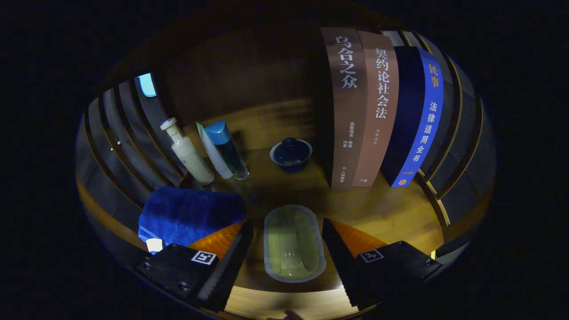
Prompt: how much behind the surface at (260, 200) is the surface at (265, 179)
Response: 3.8 cm.

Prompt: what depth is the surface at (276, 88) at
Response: 25.5 cm.

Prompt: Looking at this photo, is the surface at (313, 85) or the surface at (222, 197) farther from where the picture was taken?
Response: The surface at (313, 85).

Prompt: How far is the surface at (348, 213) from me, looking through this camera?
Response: 19.3 cm.

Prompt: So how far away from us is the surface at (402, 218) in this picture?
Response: 15.7 cm.

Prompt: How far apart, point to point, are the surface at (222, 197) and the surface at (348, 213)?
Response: 18.4 cm.

